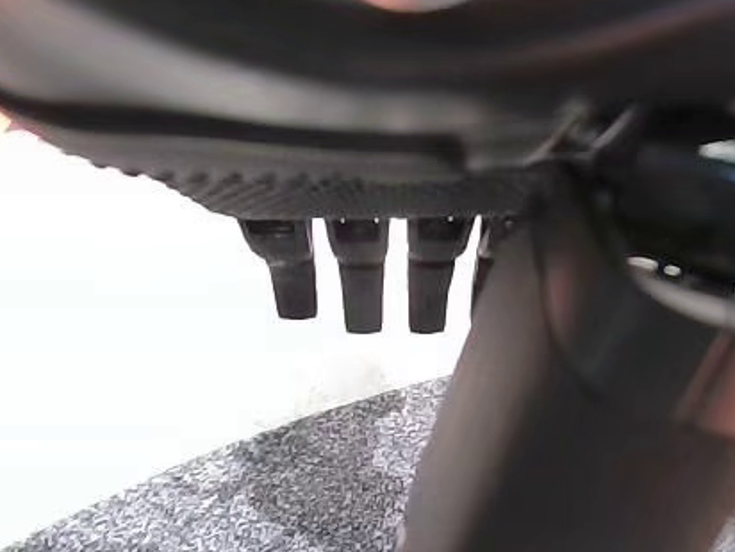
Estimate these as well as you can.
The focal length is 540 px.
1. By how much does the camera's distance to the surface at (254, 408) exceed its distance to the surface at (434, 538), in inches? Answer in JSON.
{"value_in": 15.7}
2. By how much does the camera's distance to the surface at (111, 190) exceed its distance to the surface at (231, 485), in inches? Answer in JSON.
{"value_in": 4.8}
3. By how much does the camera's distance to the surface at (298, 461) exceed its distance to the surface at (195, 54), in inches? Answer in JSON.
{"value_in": 15.8}
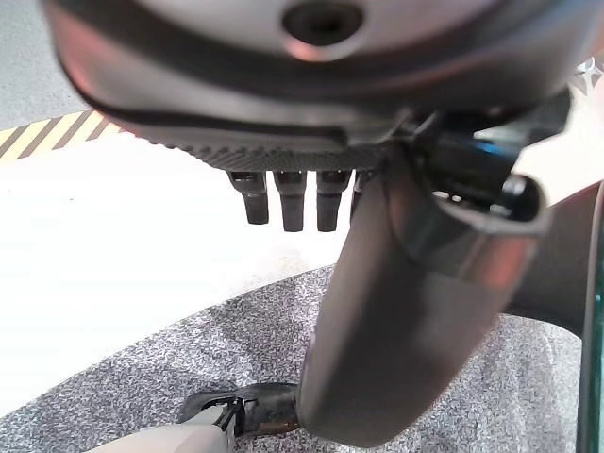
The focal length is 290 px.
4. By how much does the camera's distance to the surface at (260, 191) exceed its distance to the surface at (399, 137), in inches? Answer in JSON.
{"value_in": 3.5}
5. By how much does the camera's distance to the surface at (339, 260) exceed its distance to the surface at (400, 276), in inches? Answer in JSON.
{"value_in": 0.9}
